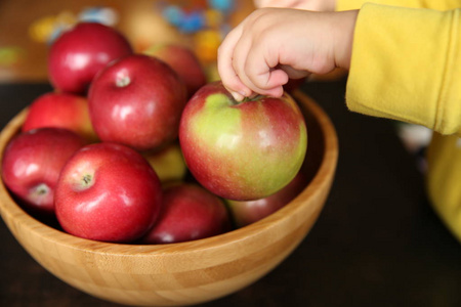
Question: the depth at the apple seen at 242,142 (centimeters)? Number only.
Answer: 40.9

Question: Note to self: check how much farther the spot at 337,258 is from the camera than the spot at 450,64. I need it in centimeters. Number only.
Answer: 11.4

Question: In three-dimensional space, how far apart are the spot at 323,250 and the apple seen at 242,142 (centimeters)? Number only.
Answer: 11.9

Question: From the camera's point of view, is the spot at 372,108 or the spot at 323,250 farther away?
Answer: spot at 323,250

